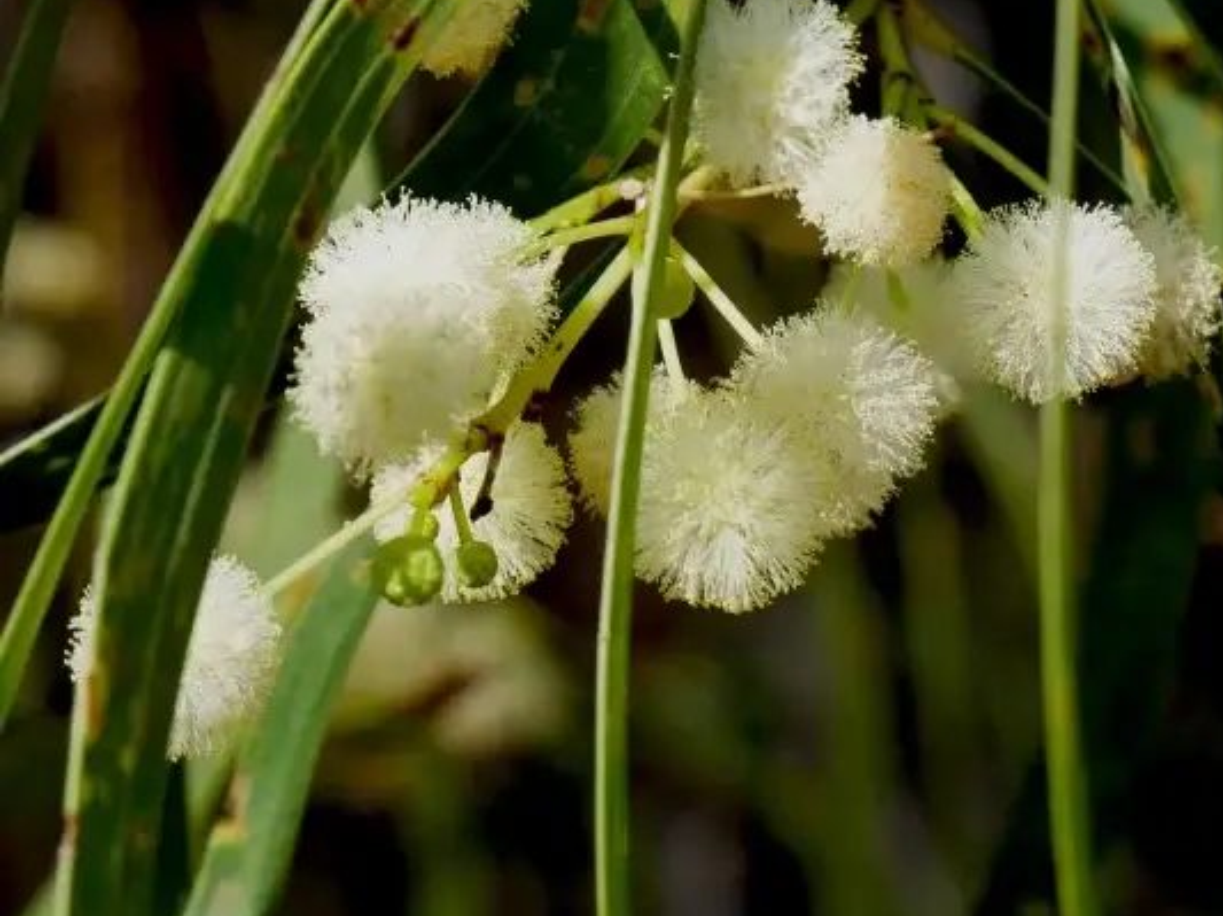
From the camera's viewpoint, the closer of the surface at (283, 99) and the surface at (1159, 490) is the surface at (283, 99).
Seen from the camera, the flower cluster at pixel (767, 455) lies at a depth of 92 millimeters.
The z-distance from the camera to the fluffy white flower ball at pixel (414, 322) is 86 millimeters.
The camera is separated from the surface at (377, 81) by 89 millimeters.
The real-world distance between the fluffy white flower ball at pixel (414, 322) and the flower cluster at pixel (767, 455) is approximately 15 millimeters.
